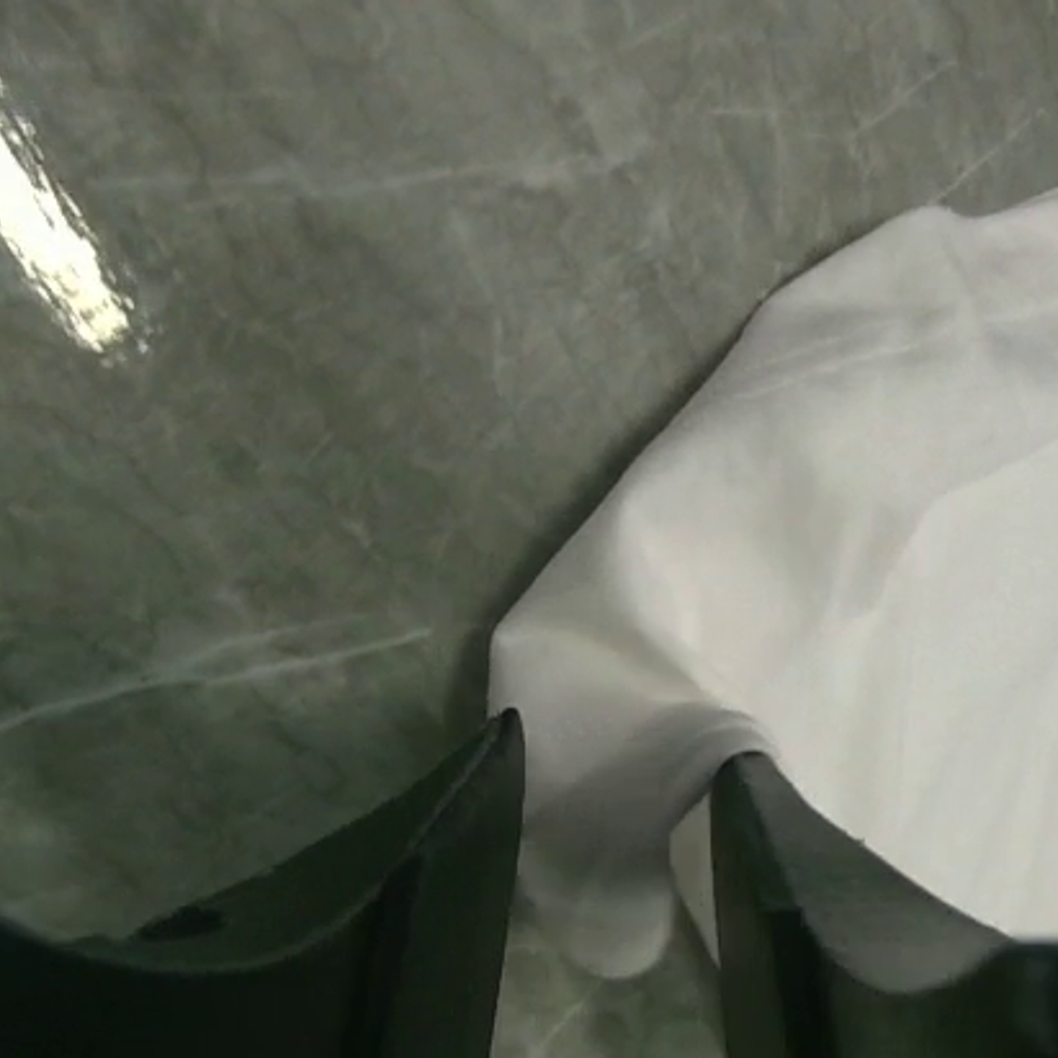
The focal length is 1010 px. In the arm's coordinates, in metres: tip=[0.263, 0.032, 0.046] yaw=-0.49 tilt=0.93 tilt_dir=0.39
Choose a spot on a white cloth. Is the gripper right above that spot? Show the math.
White cloth: pixel (1056, 529)
Where the gripper would land: (547, 715)
Gap right in the picture: about 0.166 m
Gap up in the picture: about 0.017 m
Picture right, in the arm's axes = (cos(yaw), sin(yaw)) = (cos(-0.49), sin(-0.49)) = (0.882, -0.471)
Picture up, in the arm's axes = (-sin(yaw), cos(yaw)) = (0.471, 0.882)
Move = gap right * picture right + gap up * picture up = 0.166 * (0.882, -0.471) + 0.017 * (0.471, 0.882) = (0.154, -0.063) m
New position = tip + move = (0.263, 0.032) + (0.154, -0.063) = (0.417, -0.031) m
Length of the move = sqrt(0.154^2 + (-0.063)^2) = 0.166 m
Lined up (within 0.02 m)? 0.166 >= 0.02, so no
